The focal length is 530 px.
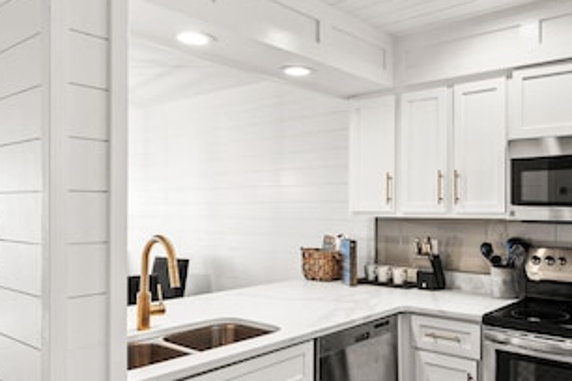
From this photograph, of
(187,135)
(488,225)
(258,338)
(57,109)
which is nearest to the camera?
(57,109)

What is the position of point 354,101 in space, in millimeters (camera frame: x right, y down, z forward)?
(435, -539, 3268)

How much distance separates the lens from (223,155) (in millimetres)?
4513

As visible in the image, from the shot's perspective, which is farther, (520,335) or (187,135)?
(187,135)

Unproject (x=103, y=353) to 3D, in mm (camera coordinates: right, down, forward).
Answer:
(-451, 419, 1426)

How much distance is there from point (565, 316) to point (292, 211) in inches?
82.9

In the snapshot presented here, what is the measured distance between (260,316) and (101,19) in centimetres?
143

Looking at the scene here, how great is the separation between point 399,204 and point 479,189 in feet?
1.63

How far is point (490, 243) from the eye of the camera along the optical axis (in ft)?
9.45

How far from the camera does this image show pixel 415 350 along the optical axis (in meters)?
2.54

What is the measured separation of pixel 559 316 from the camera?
7.26 ft

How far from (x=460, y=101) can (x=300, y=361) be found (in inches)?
63.1

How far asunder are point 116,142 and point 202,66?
2.44 metres

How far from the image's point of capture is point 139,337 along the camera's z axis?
2.11 m

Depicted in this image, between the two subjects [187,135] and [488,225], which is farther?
[187,135]

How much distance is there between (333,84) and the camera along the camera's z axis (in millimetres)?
3025

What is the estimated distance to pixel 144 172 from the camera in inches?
213

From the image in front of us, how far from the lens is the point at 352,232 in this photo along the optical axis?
139 inches

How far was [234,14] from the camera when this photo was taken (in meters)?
2.23

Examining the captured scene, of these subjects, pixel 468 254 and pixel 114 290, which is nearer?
pixel 114 290

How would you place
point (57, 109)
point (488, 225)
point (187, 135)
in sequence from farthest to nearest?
point (187, 135), point (488, 225), point (57, 109)

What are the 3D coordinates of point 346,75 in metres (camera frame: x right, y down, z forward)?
(0.33, -0.60, 2.82)

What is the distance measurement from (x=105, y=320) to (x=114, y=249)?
0.18 meters
